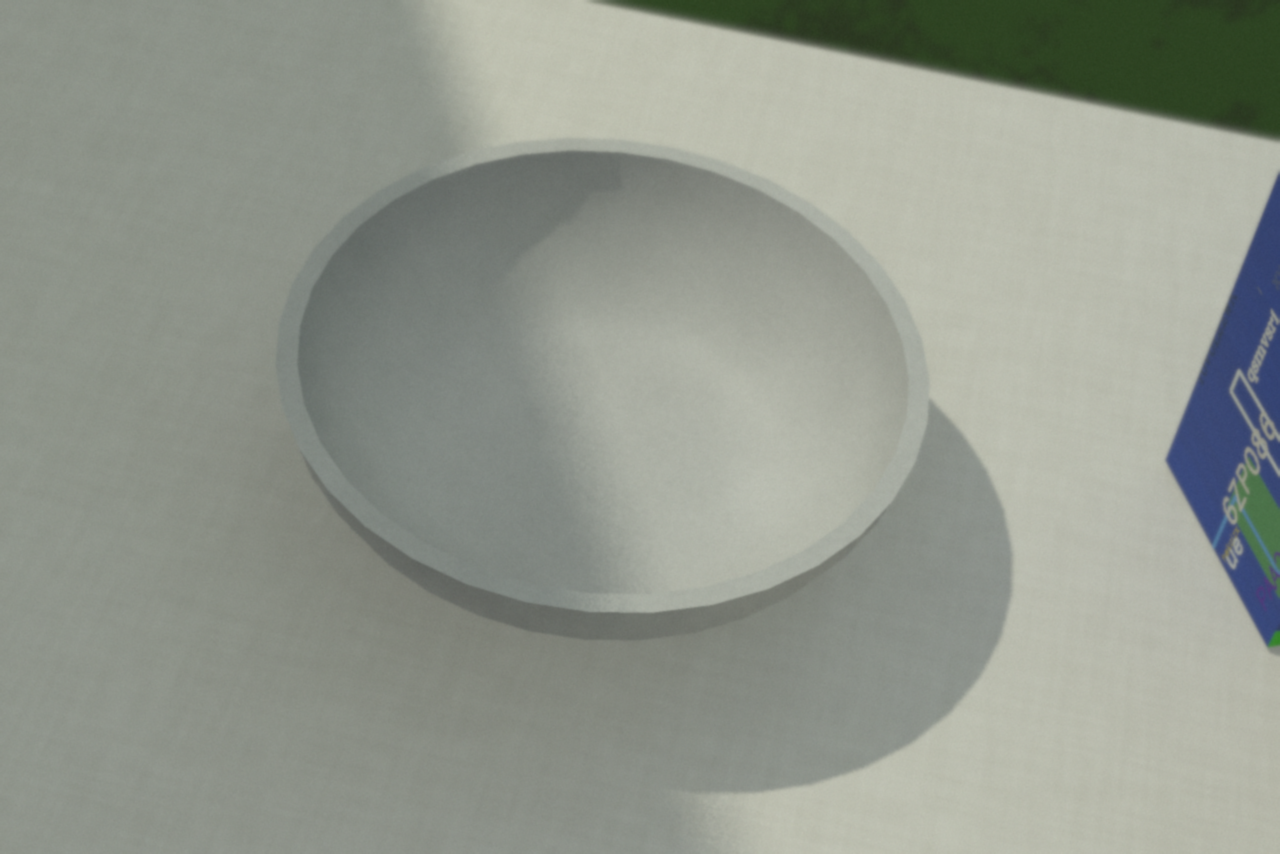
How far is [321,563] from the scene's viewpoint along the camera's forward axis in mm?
325

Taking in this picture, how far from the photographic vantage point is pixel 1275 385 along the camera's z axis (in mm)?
316

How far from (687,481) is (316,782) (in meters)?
0.073

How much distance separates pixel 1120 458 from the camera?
352 mm

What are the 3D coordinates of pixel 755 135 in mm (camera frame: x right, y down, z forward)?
(20, -51, 397)

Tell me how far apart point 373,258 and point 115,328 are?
46 millimetres

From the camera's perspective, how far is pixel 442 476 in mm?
332

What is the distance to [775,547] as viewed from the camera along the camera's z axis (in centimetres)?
32.3

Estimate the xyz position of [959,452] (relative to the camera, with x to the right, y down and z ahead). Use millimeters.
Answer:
(50, 4, 350)

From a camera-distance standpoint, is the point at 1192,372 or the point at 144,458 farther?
the point at 1192,372

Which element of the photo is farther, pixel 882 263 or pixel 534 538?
pixel 882 263

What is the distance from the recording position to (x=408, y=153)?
0.386 m

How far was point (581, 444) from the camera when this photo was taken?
0.339 meters

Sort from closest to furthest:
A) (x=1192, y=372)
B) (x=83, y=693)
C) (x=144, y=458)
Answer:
(x=83, y=693) < (x=144, y=458) < (x=1192, y=372)

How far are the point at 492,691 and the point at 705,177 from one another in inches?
3.49

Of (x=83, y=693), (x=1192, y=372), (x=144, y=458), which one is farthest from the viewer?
(x=1192, y=372)

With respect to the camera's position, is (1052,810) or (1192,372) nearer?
(1052,810)

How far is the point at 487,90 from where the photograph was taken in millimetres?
399

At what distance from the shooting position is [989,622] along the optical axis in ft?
1.076

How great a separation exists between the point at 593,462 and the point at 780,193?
0.051 metres

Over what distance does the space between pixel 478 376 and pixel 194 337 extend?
4.6 cm

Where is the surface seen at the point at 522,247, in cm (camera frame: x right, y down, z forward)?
(-1.8, -2.8, 35.2)
